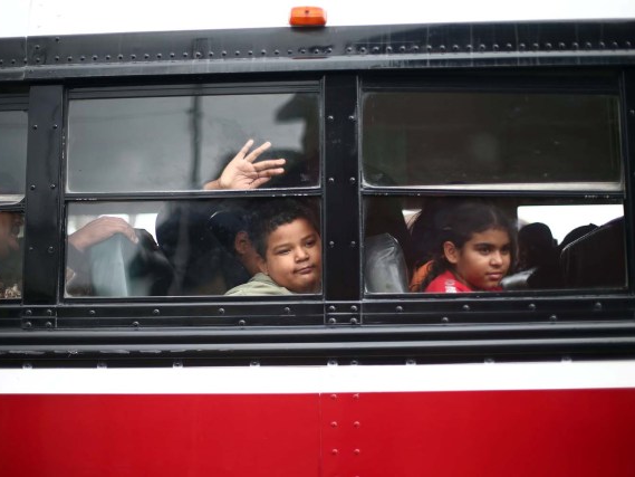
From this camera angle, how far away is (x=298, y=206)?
469 cm

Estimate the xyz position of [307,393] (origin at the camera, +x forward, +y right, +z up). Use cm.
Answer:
(449, -3, -51)

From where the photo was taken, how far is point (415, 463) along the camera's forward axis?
4.48 m

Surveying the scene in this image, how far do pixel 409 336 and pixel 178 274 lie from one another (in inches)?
33.7

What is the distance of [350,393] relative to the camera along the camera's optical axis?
4.48 metres

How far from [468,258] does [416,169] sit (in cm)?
37

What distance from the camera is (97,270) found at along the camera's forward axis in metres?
4.83

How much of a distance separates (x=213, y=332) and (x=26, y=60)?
1176mm

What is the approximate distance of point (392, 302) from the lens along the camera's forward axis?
4.58 metres

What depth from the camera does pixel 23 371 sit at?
4.65m

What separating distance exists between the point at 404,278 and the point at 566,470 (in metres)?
0.84

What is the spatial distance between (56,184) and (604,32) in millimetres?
1947

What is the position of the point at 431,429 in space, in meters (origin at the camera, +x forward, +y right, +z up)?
(4.48, 0.37, -0.63)

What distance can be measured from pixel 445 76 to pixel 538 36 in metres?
0.34

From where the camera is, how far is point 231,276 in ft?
15.6

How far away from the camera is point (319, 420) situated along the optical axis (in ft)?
14.7

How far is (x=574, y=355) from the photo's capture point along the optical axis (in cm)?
452

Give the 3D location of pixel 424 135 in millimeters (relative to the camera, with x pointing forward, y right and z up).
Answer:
(4687, 368, 353)
